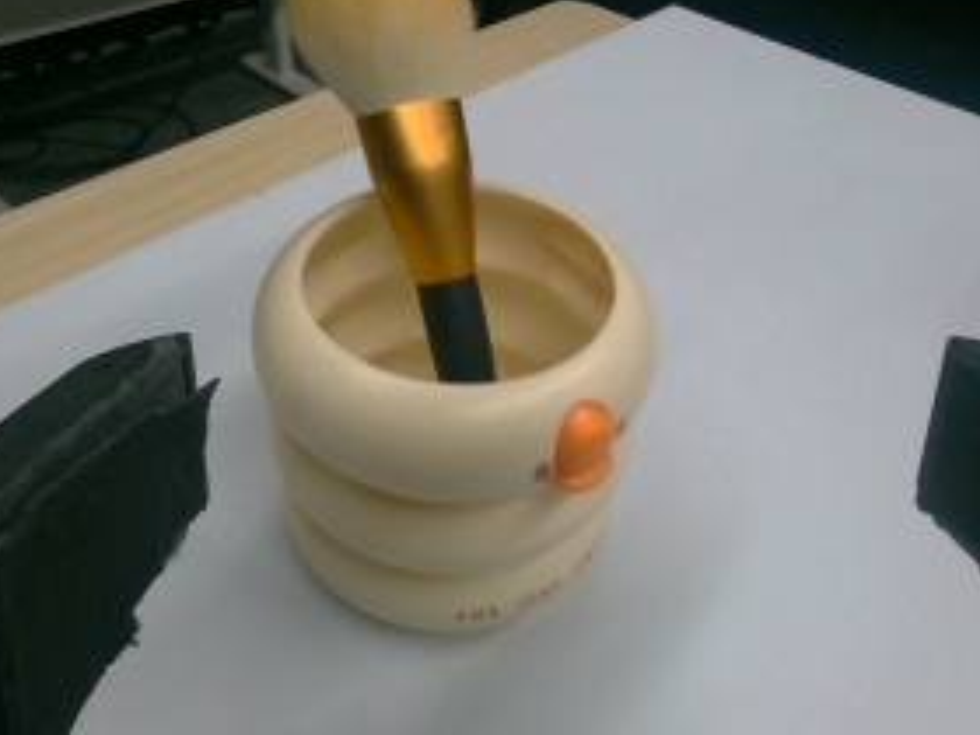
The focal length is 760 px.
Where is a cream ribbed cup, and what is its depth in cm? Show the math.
Location: (449, 523)
Endpoints: (276, 420), (643, 398)
Size in pixels = sqrt((643 - 276)**2 + (420 - 398)**2) = 368 px
True size ~ 8.7 cm
Distance from the camera = focal length * true size / size in pixels = 760 * 8.7 / 368 = 18.0 cm
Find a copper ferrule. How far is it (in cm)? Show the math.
Location: (414, 134)
Endpoints: (406, 103), (439, 282)
Size in pixels = sqrt((439 - 406)**2 + (282 - 103)**2) = 182 px
True size ~ 4.5 cm
Distance from the camera = focal length * true size / size in pixels = 760 * 4.5 / 182 = 18.8 cm
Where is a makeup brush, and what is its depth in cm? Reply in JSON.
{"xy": [376, 1], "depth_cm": 17.6}
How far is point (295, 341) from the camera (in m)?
0.17
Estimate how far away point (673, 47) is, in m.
0.55
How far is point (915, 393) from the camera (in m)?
0.31
